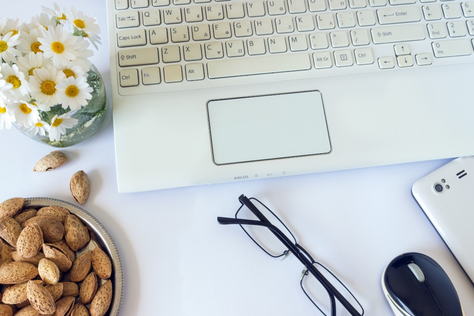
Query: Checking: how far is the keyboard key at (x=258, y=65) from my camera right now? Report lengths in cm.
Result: 40.9
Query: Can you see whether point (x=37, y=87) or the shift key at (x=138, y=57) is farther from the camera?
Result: shift key at (x=138, y=57)
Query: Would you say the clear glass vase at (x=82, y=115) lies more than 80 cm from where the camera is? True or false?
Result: False.
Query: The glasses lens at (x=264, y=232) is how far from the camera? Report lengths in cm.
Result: 41.3
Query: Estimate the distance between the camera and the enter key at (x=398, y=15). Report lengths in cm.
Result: 42.2
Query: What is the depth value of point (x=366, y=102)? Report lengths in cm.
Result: 41.5
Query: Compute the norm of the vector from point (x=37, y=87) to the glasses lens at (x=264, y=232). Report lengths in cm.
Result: 22.1
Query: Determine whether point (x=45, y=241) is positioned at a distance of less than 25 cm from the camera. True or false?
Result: False.
